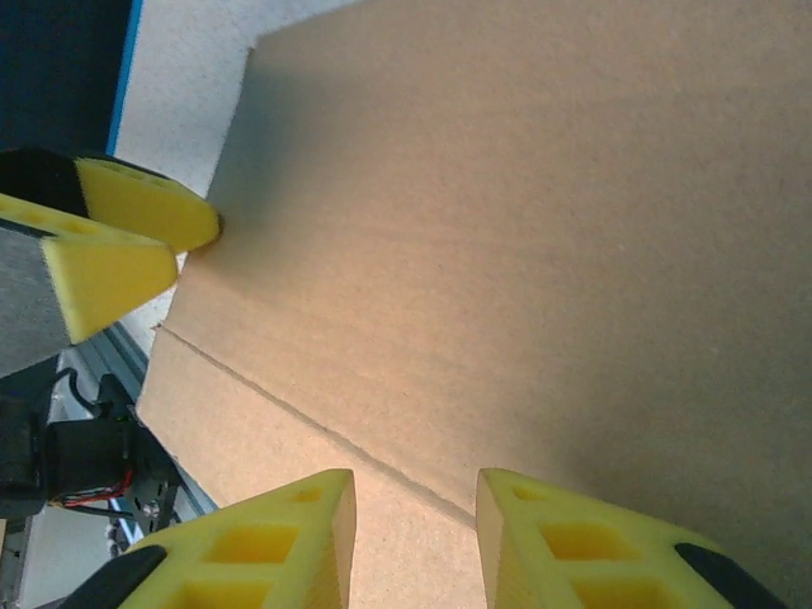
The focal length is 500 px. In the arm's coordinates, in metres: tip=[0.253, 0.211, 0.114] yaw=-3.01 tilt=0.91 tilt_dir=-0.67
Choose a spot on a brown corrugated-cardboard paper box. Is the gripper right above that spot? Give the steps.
Brown corrugated-cardboard paper box: at (514, 246)
Going straight down, the gripper lands at: (545, 460)
Error right in the picture ~ -0.007 m
Error up in the picture ~ 0.060 m
Picture right, in the arm's axes = (cos(yaw), sin(yaw)) = (cos(-3.01), sin(-3.01)) = (-0.991, -0.131)
Picture up, in the arm's axes = (-sin(yaw), cos(yaw)) = (0.131, -0.991)
Move = error right * picture right + error up * picture up = -0.007 * (-0.991, -0.131) + 0.060 * (0.131, -0.991) = (0.015, -0.059) m
New position = tip + move = (0.253, 0.211) + (0.015, -0.059) = (0.268, 0.152) m
Distance to move = sqrt(0.015**2 + (-0.059)**2) = 0.061 m
Lined up (within 0.02 m)? 0.061 >= 0.02, so no
